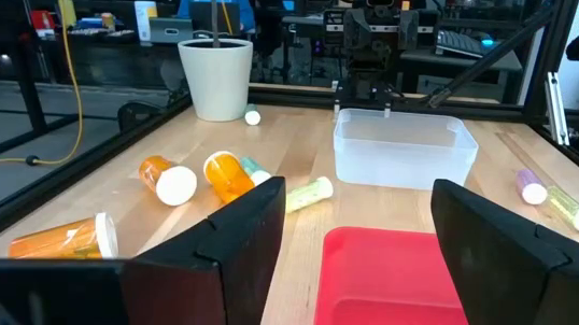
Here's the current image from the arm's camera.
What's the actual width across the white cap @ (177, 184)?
4 centimeters

